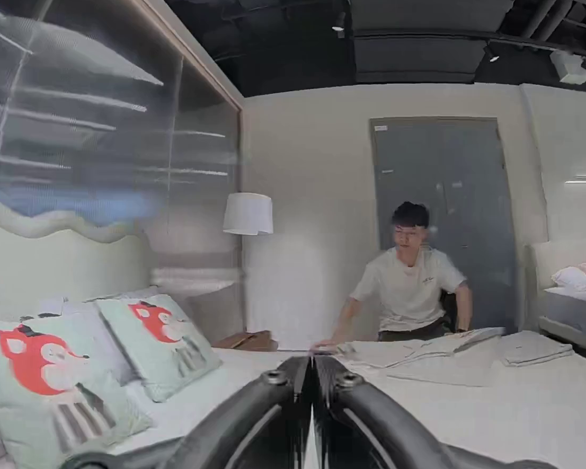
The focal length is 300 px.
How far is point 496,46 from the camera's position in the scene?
2627mm

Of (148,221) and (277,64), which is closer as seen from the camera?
(148,221)

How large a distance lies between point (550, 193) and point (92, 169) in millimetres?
3873

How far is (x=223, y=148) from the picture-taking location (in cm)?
281.5

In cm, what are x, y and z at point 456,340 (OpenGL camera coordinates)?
(68.7, -45.5, -110.0)

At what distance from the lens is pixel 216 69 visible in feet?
8.137

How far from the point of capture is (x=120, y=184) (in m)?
1.450

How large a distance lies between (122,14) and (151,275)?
5.185 feet

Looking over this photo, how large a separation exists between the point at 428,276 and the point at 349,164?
1689 mm

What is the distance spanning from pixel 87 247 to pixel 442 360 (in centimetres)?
153.6

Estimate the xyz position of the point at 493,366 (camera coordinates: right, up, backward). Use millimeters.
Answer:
(703, -479, -845)

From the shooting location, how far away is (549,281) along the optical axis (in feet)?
7.036

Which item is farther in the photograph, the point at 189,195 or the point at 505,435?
the point at 189,195

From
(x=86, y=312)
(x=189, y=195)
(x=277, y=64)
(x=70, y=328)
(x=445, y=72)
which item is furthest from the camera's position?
(x=277, y=64)

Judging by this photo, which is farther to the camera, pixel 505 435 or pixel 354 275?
pixel 354 275

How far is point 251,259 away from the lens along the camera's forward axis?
118.73 inches

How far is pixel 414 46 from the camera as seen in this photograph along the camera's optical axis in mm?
2260

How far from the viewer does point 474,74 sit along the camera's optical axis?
253.1 centimetres

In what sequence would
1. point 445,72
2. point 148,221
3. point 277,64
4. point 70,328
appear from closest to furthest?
point 70,328, point 148,221, point 445,72, point 277,64

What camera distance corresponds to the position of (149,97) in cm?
169.4

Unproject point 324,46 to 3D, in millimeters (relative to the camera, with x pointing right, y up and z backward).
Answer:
(330, 2206, -3080)

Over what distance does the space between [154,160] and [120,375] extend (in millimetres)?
1335

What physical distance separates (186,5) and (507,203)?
405.4cm
